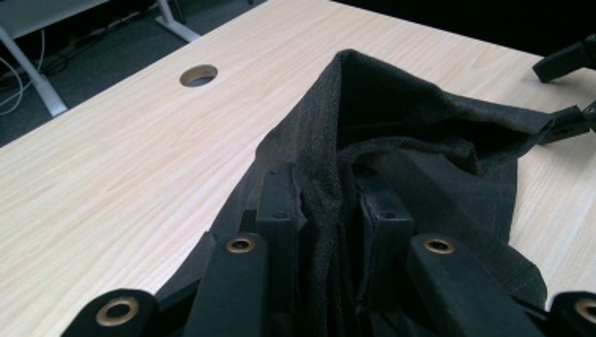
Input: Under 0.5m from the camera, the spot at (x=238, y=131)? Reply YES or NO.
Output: YES
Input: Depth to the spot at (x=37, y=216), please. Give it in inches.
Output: 12.3in
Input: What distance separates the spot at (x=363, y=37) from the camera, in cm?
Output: 45.7cm
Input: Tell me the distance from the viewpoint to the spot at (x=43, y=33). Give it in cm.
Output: 188.7cm
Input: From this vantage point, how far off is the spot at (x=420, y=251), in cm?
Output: 7.0cm
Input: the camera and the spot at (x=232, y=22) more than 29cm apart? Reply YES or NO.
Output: YES
